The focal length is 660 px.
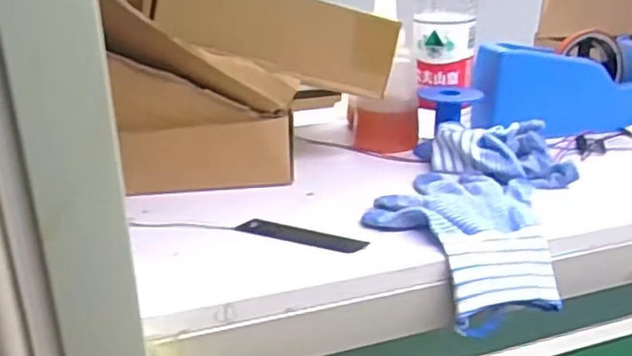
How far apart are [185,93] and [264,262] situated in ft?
0.54

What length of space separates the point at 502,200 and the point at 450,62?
7.68 inches

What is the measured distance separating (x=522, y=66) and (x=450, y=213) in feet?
0.89

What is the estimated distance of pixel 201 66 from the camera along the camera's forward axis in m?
0.52

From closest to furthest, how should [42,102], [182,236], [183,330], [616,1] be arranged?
[42,102] < [183,330] < [182,236] < [616,1]

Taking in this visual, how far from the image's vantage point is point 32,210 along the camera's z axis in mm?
304

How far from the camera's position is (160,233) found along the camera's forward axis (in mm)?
488

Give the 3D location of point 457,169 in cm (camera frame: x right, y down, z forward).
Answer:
(12.9, -0.8, 59.8)

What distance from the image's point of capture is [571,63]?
70.5 centimetres

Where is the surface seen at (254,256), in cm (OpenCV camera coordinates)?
(-4.3, 5.5, 46.2)

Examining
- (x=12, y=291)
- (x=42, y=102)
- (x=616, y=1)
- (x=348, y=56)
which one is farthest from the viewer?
(x=616, y=1)

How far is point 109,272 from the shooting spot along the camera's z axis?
0.32m

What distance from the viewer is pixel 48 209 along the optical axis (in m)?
0.30

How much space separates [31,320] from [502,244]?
0.30m

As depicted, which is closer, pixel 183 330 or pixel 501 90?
pixel 183 330

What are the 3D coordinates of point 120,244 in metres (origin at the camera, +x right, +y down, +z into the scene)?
(-0.095, 0.033, 0.321)

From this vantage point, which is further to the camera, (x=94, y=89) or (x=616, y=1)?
(x=616, y=1)

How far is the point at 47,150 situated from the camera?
292mm

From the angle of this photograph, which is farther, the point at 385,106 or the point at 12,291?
the point at 385,106

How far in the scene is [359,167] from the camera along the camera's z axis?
2.049 feet

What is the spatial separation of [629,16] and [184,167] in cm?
55.3

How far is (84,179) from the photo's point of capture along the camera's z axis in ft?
0.99

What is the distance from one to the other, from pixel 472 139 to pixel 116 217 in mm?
369
